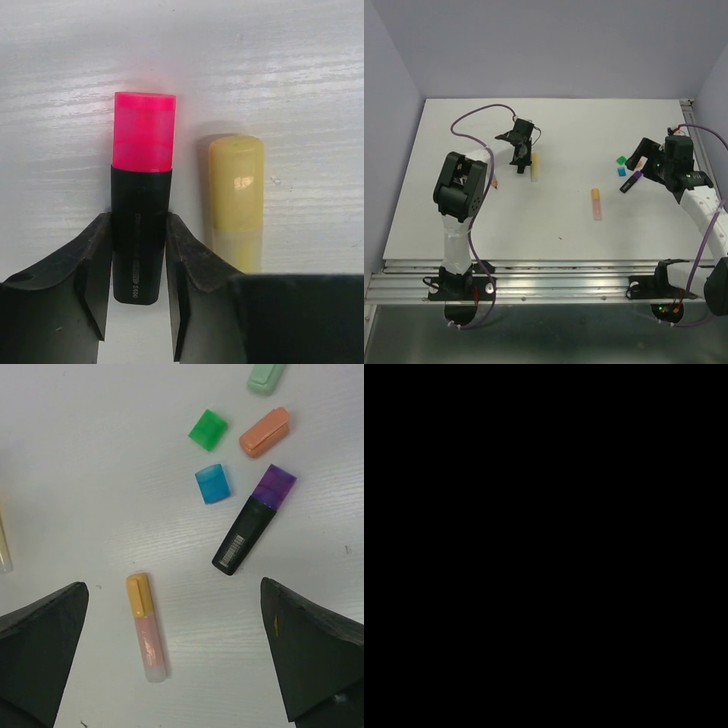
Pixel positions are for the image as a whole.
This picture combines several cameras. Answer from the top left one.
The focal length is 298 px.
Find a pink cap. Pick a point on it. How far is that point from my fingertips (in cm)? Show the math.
Where the fingertips would meet: at (139, 218), depth ≈ 14.9 cm
Pink cap: at (144, 130), depth ≈ 12.0 cm
Forward = object depth − fingertip depth = 12.0 − 14.9 = -2.9 cm
Right of the fingertips ≈ 0.3 cm
Down from the fingertips ≈ -3.9 cm
Straight-line distance = √(forward² + right² + down²) = √((-2.9)² + 0.3² + (-3.9)²) = 4.9 cm
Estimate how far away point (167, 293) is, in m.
0.163
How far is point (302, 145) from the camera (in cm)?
13.7
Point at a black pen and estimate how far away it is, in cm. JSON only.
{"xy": [140, 190], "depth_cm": 12.8}
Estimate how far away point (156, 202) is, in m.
0.132
